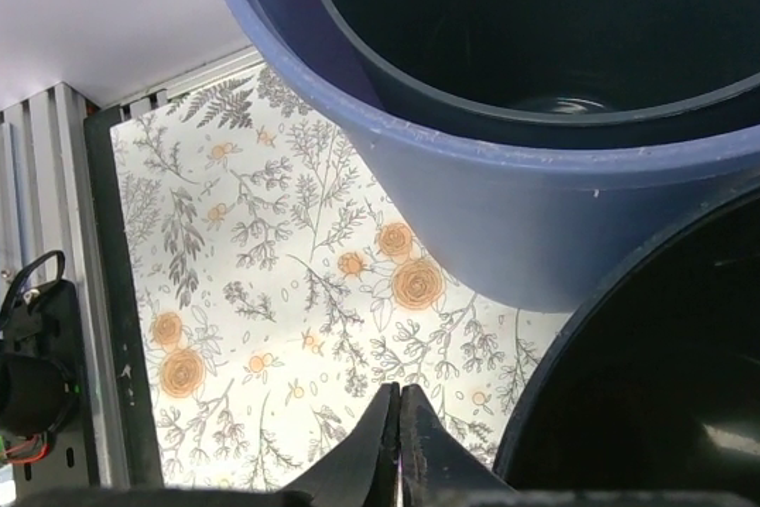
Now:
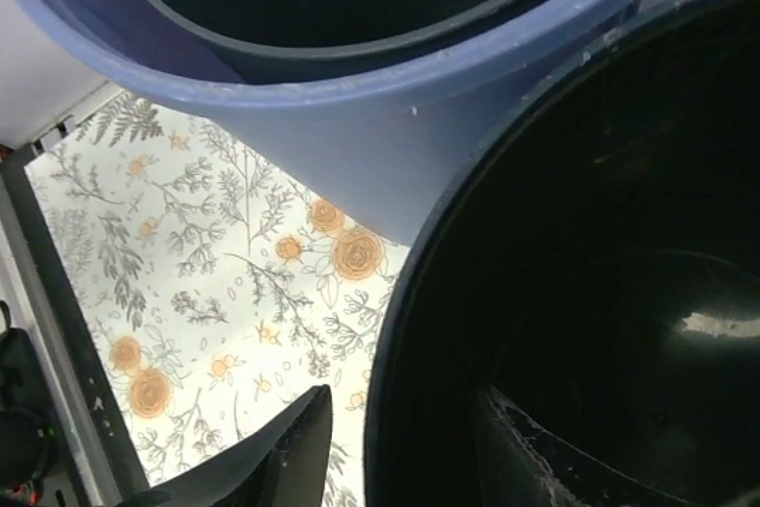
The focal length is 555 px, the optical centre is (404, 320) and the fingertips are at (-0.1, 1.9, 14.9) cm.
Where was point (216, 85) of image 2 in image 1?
[409, 124]
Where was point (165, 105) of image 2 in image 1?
[334, 120]
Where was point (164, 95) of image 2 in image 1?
[343, 115]
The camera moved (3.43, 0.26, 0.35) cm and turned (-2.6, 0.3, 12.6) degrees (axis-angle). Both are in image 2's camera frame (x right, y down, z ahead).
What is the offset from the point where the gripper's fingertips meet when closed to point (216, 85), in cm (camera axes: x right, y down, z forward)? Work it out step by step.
Match in image 1: (409, 124)
Lens distortion: small
Without the rotation = (409, 124) rotated by (2.6, -0.3, -12.6) degrees = (360, 99)
Disparity in x = 360 - 216 = 144 px
Pixels from centre = 360 - 404 = -44 px
Depth = (focal length * move right - pixels from centre * move ahead) / disparity = (555 * 3.43 - (-44) * 0.35) / 144 = (1903.65 - (-15.4)) / 144 = 1919.05 / 144 = 13.3 cm
Right of the camera = (x - centre x) * depth / focal length = (216 - 404) * 13.3 / 555 = -4.5 cm
Down from the camera = (y - centre y) * depth / focal length = (85 - 320) * 13.3 / 555 = -5.6 cm
Offset = (right, down, depth) - fingertips = (-4.5, -5.6, 13.3) - (-0.1, 1.9, 14.9) = (-4.4, -7.5, -1.6) cm
Between the fingers? no
